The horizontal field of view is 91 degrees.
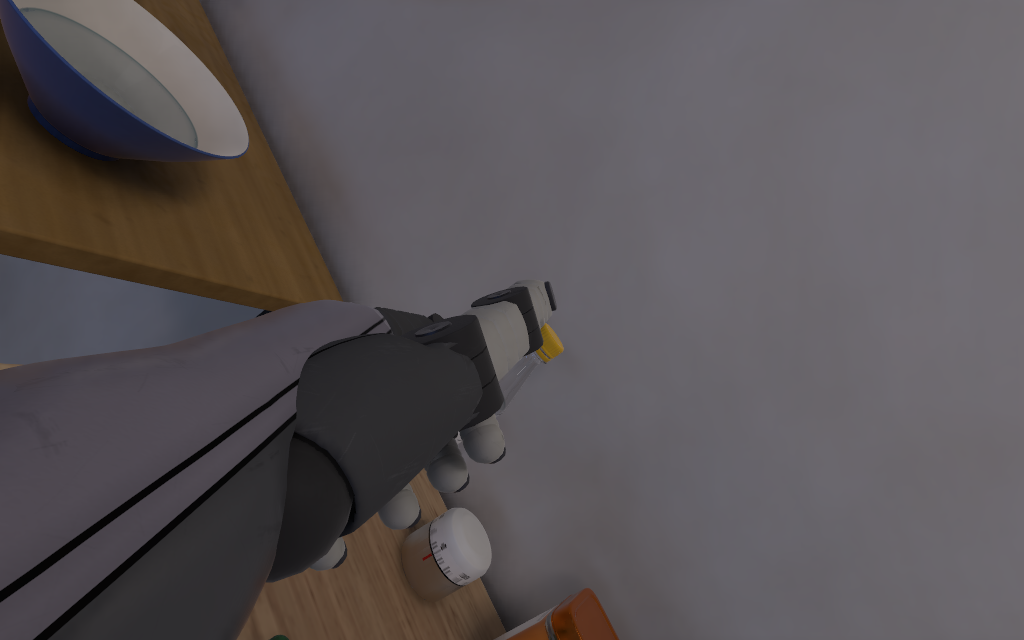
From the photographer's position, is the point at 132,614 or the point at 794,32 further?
the point at 794,32

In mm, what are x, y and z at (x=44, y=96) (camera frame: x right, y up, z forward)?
(-330, 158, 356)

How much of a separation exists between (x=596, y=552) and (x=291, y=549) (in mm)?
493

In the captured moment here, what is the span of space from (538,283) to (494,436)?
0.05 m

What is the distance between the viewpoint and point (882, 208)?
1.518ft

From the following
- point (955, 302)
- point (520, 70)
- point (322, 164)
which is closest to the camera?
point (955, 302)

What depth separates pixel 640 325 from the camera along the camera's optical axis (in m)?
0.52

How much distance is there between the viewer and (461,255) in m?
0.61

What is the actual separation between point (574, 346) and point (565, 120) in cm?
26.5

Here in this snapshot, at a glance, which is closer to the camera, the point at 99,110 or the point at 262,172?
the point at 99,110

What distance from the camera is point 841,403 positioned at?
451 millimetres

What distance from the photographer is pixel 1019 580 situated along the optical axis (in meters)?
0.39

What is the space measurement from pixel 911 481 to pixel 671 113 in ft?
1.35

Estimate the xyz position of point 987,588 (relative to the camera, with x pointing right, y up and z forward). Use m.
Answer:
(0.376, -0.212, 0.398)

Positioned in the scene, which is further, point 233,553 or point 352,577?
point 352,577

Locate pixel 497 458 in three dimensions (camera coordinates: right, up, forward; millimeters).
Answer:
(-5, -46, 169)

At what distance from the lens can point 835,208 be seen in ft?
1.56

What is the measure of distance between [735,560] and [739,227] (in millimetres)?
316

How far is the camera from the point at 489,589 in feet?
1.76

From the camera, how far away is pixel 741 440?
0.47m

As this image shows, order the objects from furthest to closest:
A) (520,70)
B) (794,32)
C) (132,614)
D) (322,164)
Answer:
(322,164) → (520,70) → (794,32) → (132,614)

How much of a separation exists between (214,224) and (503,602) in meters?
0.48

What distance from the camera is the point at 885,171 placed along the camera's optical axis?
1.529ft
